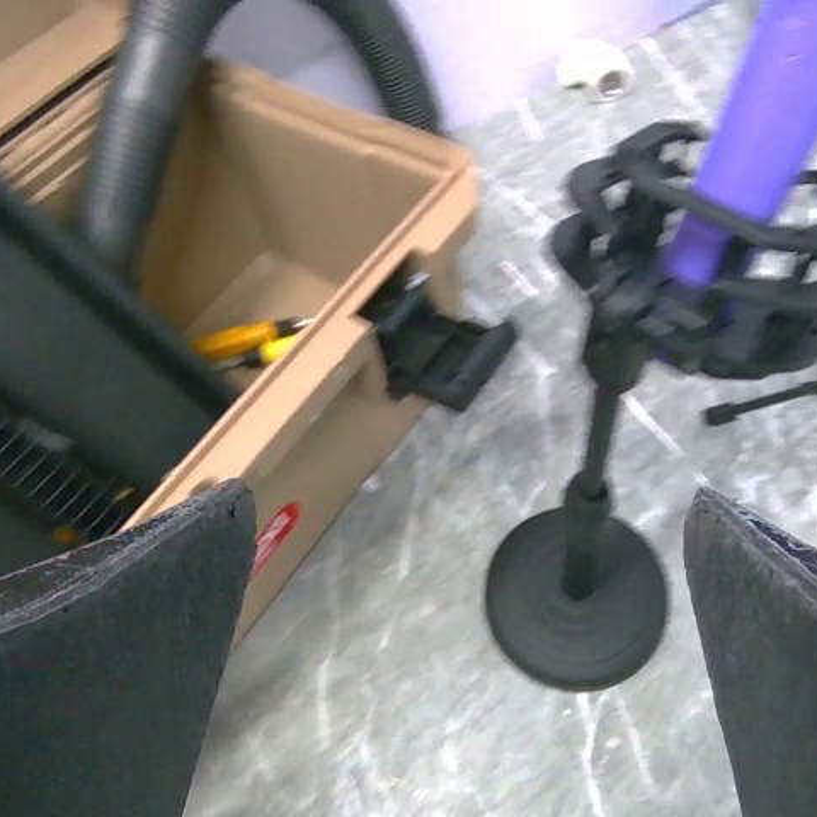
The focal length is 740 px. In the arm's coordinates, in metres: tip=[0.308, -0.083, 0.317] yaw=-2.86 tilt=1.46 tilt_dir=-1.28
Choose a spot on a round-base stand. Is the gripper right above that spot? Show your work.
Round-base stand: pixel (577, 642)
Going straight down, the gripper lands at: (532, 742)
Offset right in the image ≈ 0.027 m
Offset up in the image ≈ 0.049 m
Image right, in the arm's axes = (cos(yaw), sin(yaw)) = (cos(-2.86), sin(-2.86)) = (-0.961, -0.278)
Image up, in the arm's axes = (-sin(yaw), cos(yaw)) = (0.278, -0.961)
Move = offset right × image right + offset up × image up = 0.027 × (-0.961, -0.278) + 0.049 × (0.278, -0.961) = (-0.012, -0.055) m
Target = tip + move = (0.308, -0.083) + (-0.012, -0.055) = (0.296, -0.138) m
Distance to move = √((-0.012)² + (-0.055)²) = 0.056 m
Lined up (within 0.02 m)? 0.056 ≥ 0.02, so no
